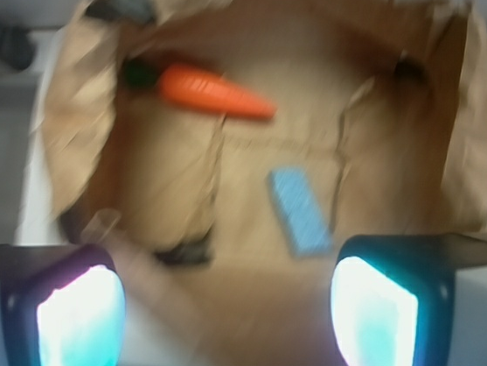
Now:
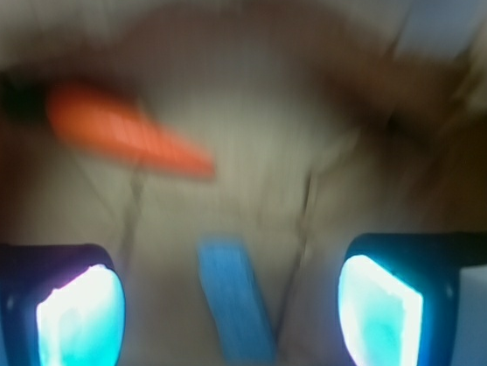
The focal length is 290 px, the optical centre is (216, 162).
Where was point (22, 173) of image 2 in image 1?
[134, 131]
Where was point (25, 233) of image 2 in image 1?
[142, 175]
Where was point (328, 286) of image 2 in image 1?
[364, 192]
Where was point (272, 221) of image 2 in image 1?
[318, 150]
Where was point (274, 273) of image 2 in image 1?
[323, 186]
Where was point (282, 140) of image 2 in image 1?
[320, 93]
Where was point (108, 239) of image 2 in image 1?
[202, 173]
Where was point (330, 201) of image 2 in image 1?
[358, 132]
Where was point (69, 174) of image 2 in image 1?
[170, 129]
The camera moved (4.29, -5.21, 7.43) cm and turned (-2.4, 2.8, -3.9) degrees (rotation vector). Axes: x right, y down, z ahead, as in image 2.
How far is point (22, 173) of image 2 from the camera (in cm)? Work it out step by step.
In image 1: (134, 131)
Lens distortion: too large to triangulate
Depth ~ 18.4 cm
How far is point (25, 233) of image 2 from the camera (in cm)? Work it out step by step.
In image 1: (142, 175)
Lens distortion: too large to triangulate
Depth ~ 18.2 cm
